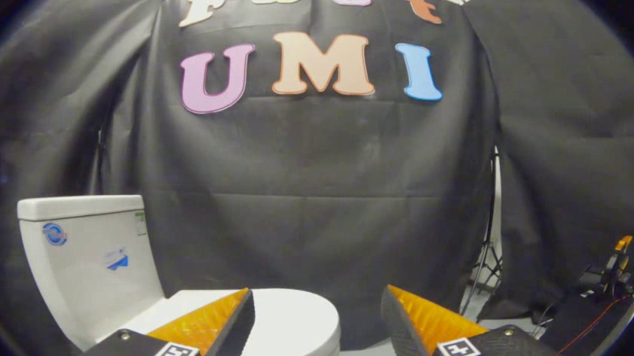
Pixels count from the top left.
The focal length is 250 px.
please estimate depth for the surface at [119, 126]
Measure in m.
roughly 0.705 m

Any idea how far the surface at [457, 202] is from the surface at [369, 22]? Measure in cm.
roughly 92.6 cm

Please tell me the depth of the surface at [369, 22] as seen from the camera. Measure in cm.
roughly 84.8 cm

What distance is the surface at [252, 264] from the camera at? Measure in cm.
roughly 77.8 cm

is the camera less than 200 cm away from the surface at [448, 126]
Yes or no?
yes

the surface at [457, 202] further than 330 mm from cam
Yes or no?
yes

